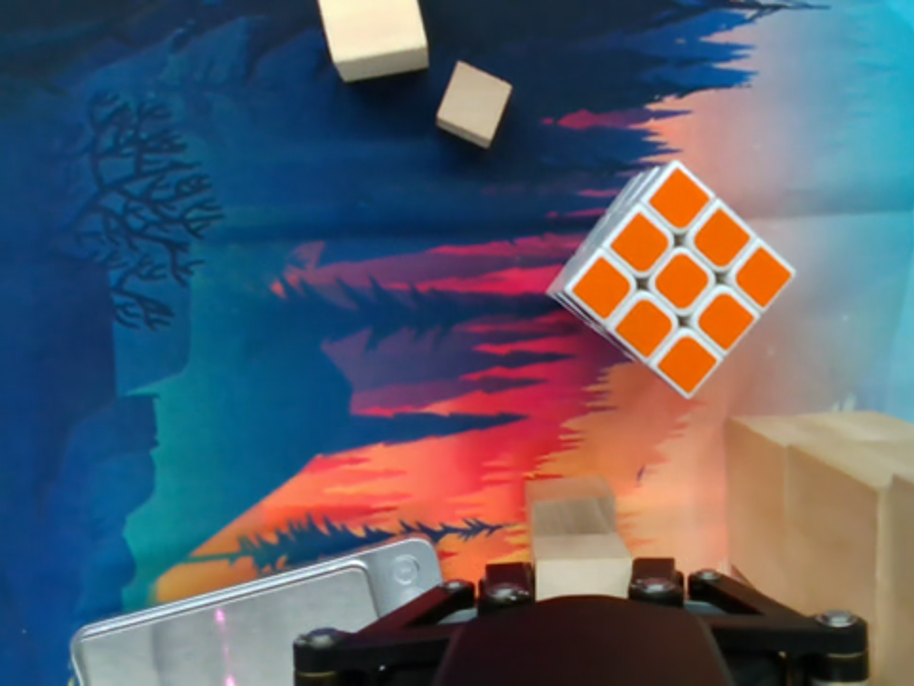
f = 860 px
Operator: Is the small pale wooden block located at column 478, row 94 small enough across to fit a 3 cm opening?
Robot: Yes.
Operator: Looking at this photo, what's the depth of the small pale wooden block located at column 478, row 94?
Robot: 29.3 cm.
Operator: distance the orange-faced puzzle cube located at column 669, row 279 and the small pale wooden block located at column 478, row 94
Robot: 9.2 cm.
